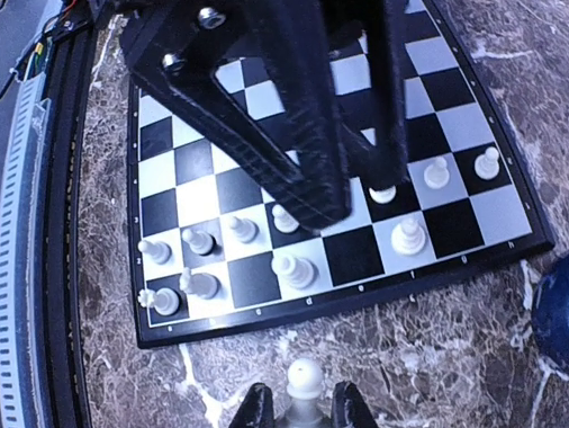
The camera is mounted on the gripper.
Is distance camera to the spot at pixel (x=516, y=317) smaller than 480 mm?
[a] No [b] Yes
[b]
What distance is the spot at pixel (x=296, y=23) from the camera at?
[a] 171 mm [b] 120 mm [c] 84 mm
[c]
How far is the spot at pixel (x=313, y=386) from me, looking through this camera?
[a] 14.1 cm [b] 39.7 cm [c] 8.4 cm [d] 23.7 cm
[c]
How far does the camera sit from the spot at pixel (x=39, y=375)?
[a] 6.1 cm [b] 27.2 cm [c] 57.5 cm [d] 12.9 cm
[b]
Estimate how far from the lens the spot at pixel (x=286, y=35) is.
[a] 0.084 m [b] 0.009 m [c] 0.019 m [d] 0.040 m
[a]
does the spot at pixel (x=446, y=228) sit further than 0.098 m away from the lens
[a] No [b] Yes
[b]
